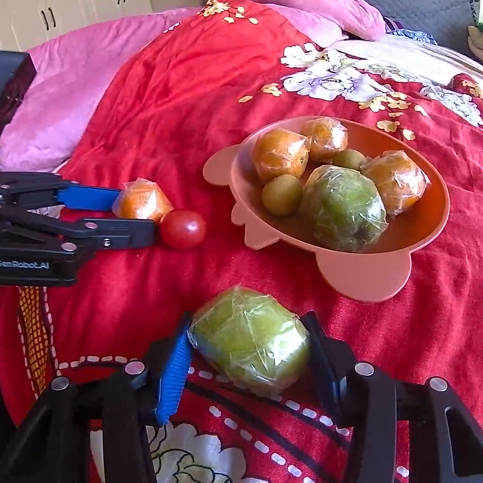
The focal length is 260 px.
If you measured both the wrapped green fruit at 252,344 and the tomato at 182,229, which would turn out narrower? tomato
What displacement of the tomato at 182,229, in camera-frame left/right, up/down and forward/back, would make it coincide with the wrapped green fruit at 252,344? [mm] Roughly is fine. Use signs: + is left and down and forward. [-40, 46, -63]
